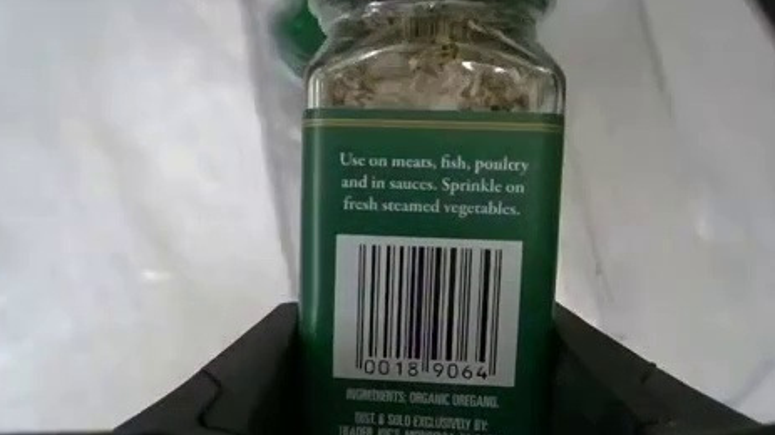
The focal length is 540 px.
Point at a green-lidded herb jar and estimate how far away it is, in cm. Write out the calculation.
Location: (431, 218)
Endpoints: (302, 230), (558, 234)
Apparent span = sqrt((558 - 302)^2 + (234 - 230)^2) = 256 px
Real span ≈ 4.1 cm
Depth = focal length * real span / apparent span = 540 * 4.1 / 256 = 8.6 cm
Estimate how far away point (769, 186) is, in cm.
29.5
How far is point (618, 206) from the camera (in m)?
0.30
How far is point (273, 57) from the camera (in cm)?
31.5
